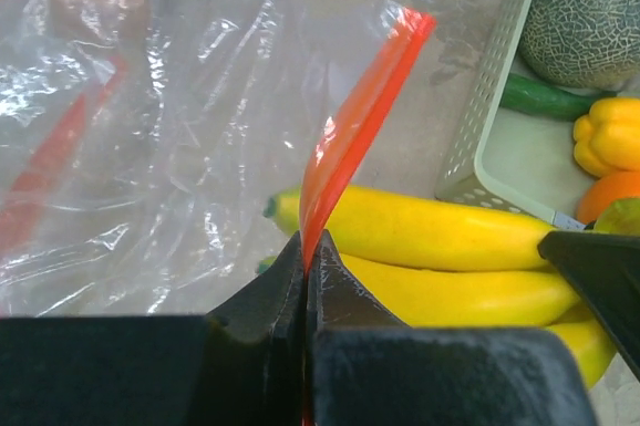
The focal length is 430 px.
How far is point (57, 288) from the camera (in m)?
0.273
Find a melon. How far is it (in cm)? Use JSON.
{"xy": [601, 18], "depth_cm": 32.1}
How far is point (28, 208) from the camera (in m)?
0.283
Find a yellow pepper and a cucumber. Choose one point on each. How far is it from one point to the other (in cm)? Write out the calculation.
Yellow pepper: pixel (626, 134), depth ~ 34.8 cm
Cucumber: pixel (530, 96), depth ~ 37.7 cm
Gap across the image ~ 7.4 cm
Depth gap = 37.7 - 34.8 = 2.9 cm
Straight-line distance = sqrt(gap across the image**2 + depth gap**2) = sqrt(7.4**2 + 2.9**2) = 7.9 cm
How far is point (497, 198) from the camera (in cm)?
28.6
